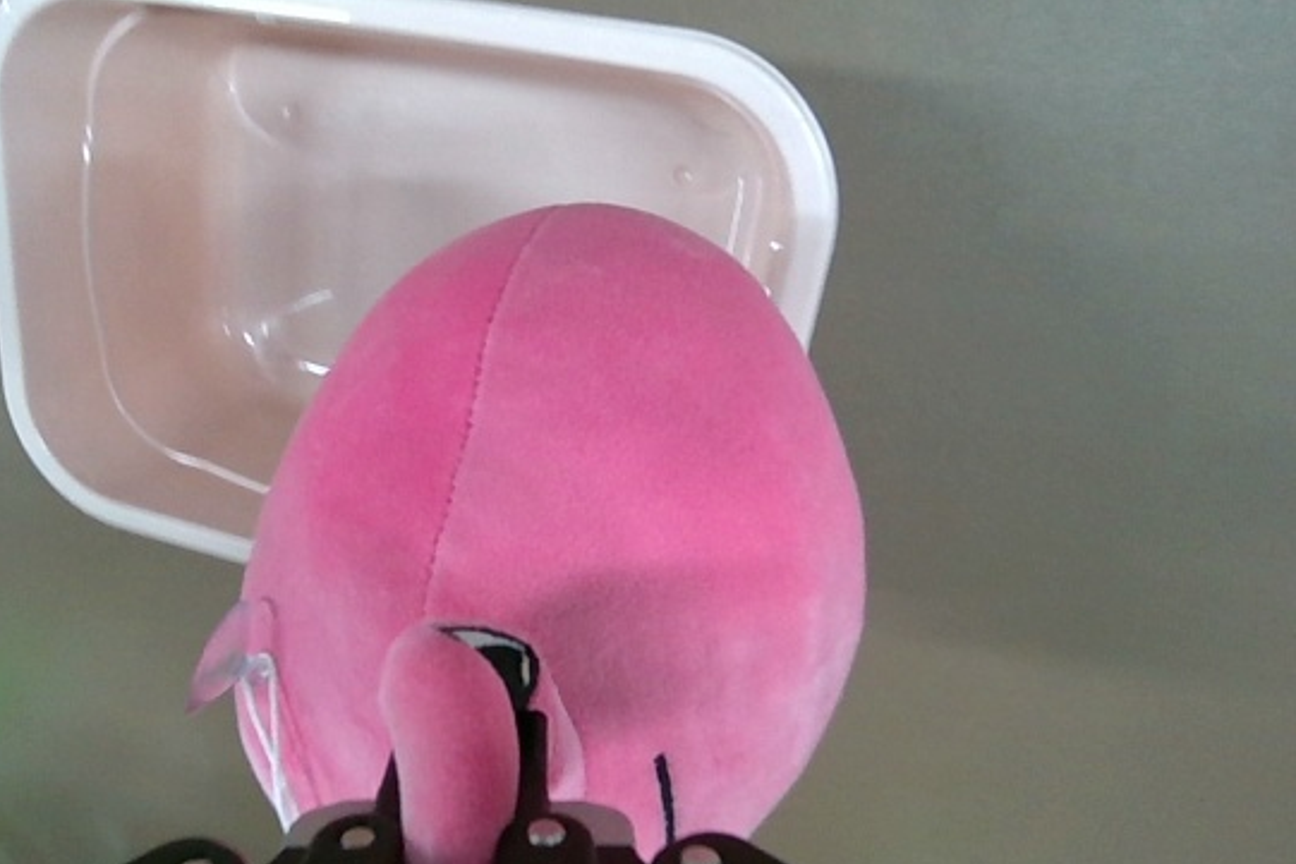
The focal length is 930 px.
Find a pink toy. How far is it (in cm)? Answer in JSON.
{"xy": [568, 448], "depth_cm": 17.5}
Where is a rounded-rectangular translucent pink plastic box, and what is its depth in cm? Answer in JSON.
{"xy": [223, 154], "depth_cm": 48.2}
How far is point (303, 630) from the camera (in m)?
0.172
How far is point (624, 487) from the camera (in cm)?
17.5
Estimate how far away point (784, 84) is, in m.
0.286
